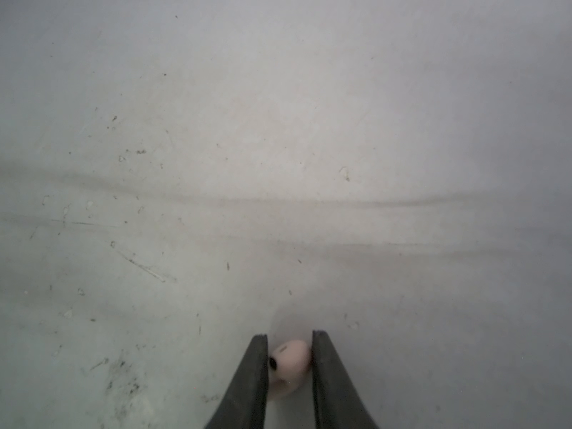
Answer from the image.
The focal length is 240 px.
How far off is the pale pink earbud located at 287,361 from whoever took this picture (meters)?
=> 0.089
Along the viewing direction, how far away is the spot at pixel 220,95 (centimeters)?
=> 13.7
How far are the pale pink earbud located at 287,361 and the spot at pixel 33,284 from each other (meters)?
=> 0.141
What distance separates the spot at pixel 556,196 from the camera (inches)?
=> 3.7
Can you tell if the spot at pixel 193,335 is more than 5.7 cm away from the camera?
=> Yes.
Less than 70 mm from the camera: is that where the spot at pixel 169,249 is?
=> No.
